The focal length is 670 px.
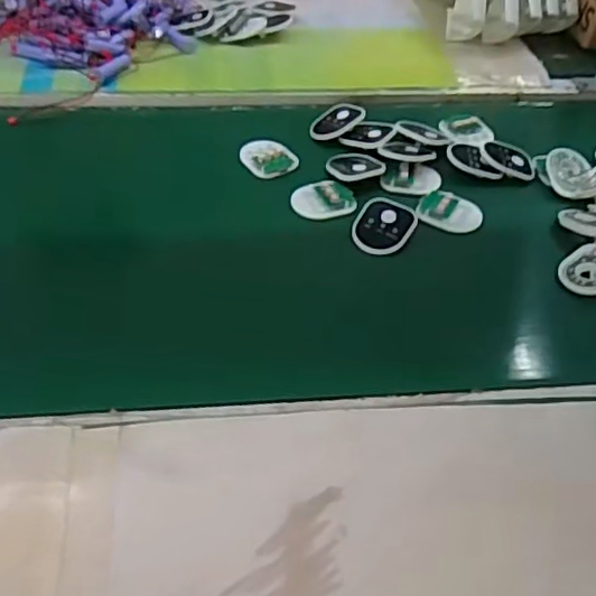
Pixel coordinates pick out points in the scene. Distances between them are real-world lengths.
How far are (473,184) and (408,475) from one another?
34.0 cm

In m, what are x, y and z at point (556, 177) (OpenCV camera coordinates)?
(0.252, -0.118, 0.656)

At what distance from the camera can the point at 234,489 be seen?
1.378ft

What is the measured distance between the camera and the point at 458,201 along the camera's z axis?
2.067ft

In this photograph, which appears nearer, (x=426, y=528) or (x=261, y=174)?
(x=426, y=528)

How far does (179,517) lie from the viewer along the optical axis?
40.7 cm

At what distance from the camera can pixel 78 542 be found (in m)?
0.394

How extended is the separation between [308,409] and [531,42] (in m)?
0.635

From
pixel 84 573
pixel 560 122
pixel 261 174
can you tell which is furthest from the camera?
pixel 560 122

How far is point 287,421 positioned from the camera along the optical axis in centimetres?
44.8

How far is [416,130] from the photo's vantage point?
0.700 metres

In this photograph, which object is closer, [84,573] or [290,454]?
[84,573]

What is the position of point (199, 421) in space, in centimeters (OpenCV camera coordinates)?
(-6.4, 8.1, 44.2)

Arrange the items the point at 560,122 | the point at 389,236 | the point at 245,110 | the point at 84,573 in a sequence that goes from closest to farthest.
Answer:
1. the point at 84,573
2. the point at 389,236
3. the point at 245,110
4. the point at 560,122

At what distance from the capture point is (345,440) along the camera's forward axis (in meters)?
0.440

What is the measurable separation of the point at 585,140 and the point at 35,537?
0.761 meters

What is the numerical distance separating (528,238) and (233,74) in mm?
379

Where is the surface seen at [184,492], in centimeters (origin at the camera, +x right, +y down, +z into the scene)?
(-7.0, 11.9, 41.6)

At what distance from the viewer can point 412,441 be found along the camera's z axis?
44.3 centimetres

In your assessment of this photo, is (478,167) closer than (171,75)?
Yes

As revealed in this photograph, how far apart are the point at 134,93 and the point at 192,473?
46.6 centimetres

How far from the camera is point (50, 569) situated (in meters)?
0.383

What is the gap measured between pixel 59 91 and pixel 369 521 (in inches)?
22.26
